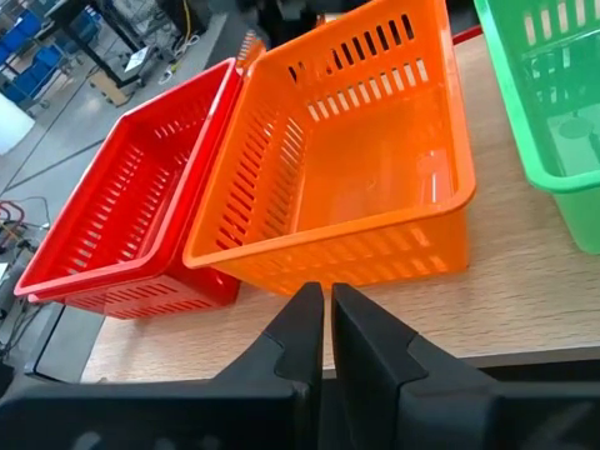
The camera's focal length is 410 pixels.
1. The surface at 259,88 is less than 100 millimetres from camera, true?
No.
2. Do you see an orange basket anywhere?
Yes.
